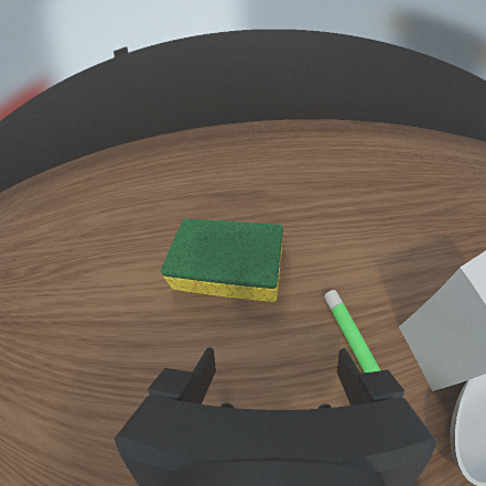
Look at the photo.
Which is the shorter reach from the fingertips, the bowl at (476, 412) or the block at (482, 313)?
the block

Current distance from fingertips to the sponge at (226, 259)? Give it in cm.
around 8 cm

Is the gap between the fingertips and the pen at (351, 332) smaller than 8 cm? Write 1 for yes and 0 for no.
1

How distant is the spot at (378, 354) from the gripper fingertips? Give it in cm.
around 8 cm

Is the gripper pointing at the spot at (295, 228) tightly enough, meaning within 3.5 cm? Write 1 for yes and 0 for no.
0

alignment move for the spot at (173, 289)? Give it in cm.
left by 9 cm, up by 3 cm

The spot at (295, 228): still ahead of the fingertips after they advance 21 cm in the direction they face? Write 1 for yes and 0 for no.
0

